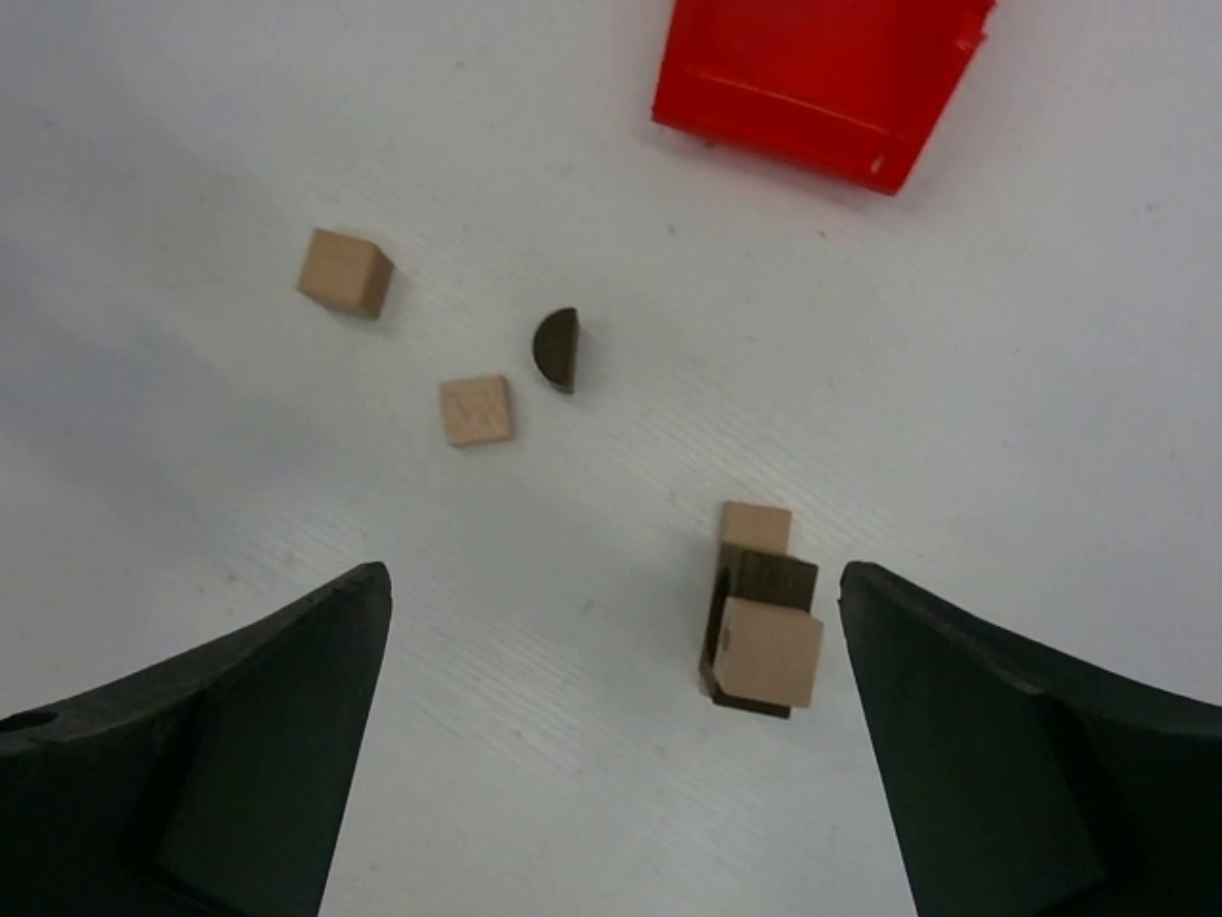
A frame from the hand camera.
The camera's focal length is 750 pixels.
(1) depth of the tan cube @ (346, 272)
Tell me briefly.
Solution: Around 33.2 centimetres.
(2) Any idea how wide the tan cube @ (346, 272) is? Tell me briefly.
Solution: Approximately 3.8 centimetres.
